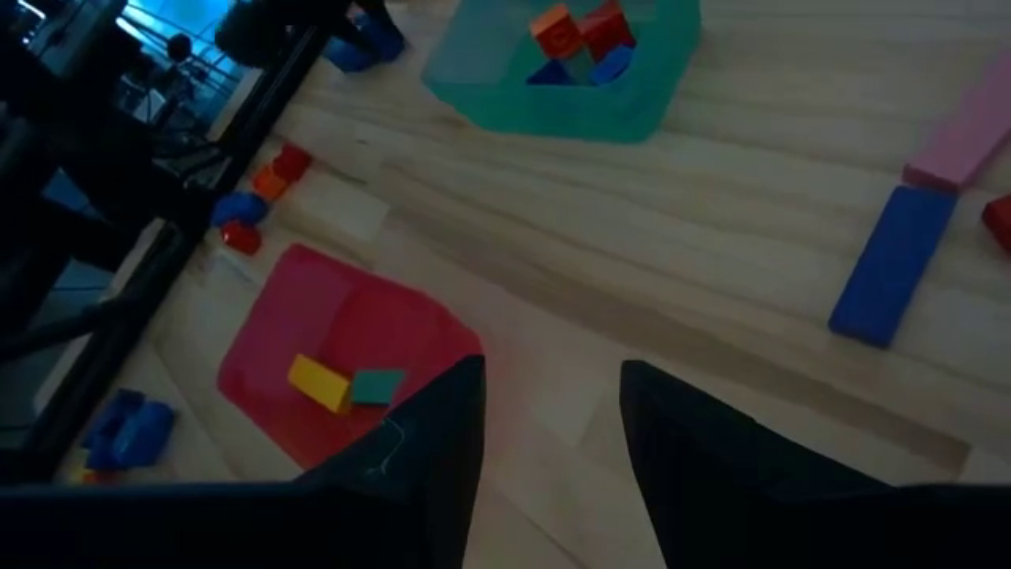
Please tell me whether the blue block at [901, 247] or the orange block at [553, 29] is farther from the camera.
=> The farther one is the orange block.
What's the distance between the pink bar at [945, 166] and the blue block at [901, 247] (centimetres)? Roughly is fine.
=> I get 4 cm.
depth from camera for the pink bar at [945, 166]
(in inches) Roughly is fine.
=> Depth: 9 in.
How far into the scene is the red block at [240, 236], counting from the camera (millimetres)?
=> I'd say 553 mm.
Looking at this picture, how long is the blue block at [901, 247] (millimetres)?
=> 79 mm.
